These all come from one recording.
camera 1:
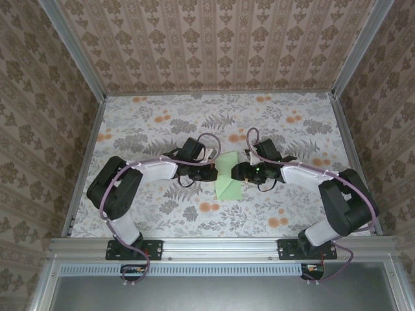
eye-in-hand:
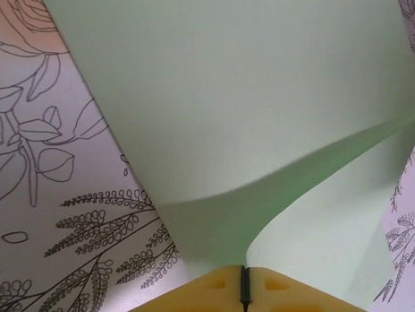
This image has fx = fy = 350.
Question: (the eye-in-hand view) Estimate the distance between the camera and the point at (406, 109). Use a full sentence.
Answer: The z-distance from the camera to the point at (406, 109) is 17.3 centimeters.

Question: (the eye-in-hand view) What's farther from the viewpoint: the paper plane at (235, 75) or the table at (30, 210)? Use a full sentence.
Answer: Of the paper plane at (235, 75) and the table at (30, 210), the one sitting further away is the paper plane.

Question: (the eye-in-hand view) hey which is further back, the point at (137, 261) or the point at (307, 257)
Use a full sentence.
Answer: Between the point at (137, 261) and the point at (307, 257), the greater distance from the camera belongs to the point at (307, 257).

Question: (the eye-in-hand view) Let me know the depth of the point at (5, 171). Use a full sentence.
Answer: Along the camera's viewing axis, the point at (5, 171) is 9.1 centimeters out.

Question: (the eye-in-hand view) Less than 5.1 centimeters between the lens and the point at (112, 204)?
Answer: no

